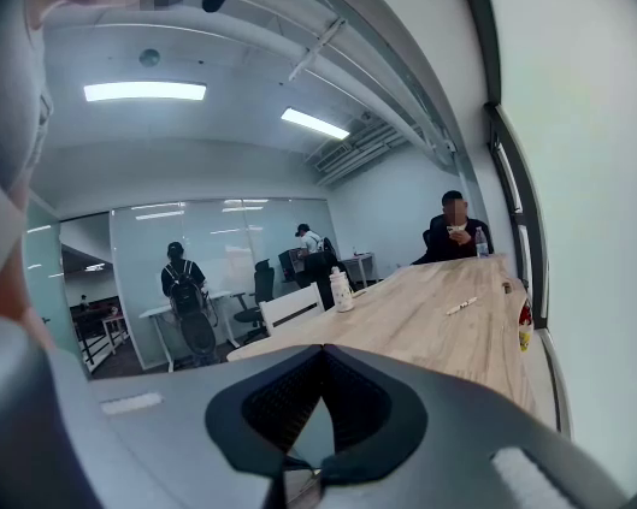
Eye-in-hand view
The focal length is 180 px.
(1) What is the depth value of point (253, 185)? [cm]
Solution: 328.1 cm.
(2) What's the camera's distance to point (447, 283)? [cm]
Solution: 69.8 cm.
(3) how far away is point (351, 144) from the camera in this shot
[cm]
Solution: 328.3 cm.
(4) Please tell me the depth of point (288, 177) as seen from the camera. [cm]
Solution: 379.9 cm.
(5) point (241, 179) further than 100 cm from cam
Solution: Yes.
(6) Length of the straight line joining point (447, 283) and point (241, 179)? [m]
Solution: 3.528 m.
